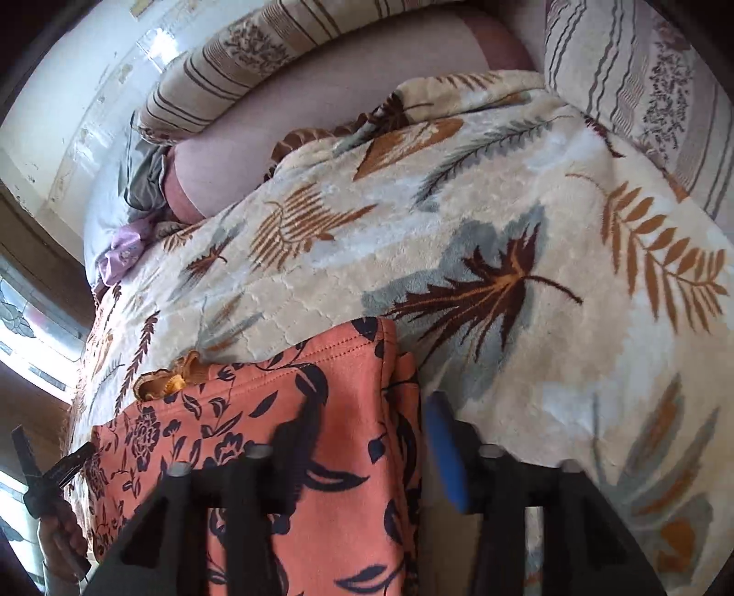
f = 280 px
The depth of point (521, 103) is 268 mm.
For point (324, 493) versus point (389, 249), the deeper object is point (389, 249).
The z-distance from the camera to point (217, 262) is 338 mm.
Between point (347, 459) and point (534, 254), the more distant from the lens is point (534, 254).
